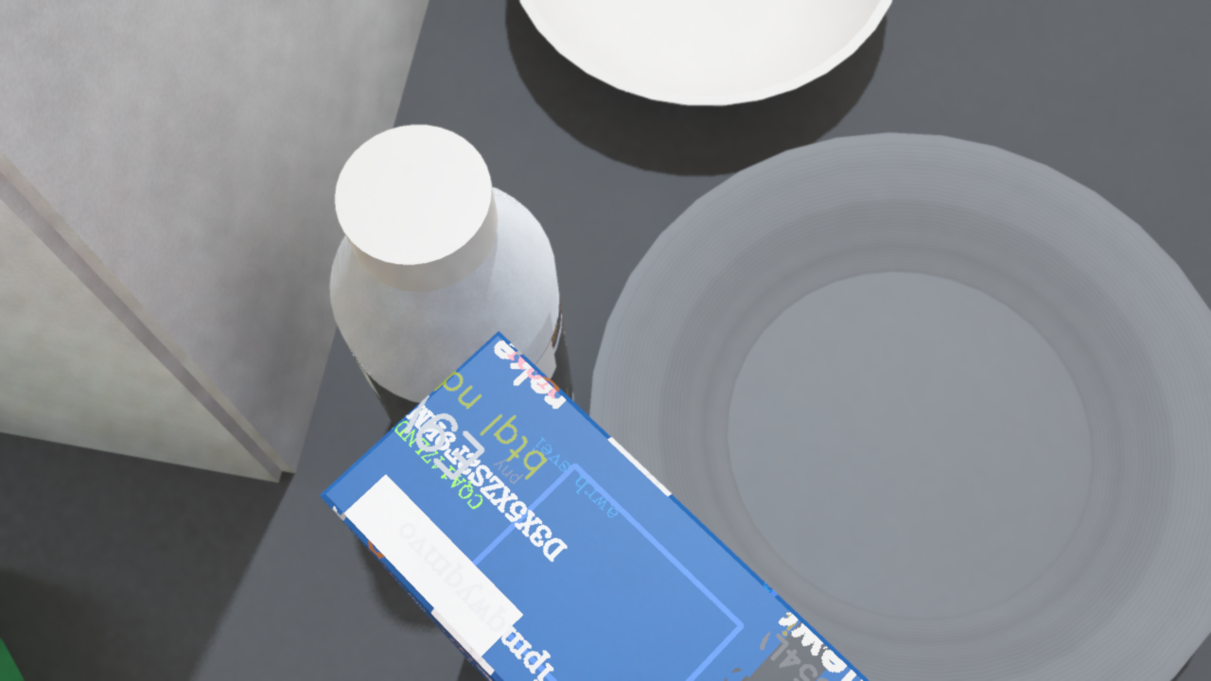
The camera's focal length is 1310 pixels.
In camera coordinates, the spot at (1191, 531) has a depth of fourteen inches.
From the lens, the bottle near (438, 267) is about ten inches away.
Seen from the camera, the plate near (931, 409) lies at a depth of fifteen inches.
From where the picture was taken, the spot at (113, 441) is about fourteen inches away.
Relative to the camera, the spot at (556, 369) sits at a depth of twelve inches.
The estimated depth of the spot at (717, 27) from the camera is sixteen inches.
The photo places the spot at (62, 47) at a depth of eight inches.
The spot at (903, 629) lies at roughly fourteen inches from the camera.
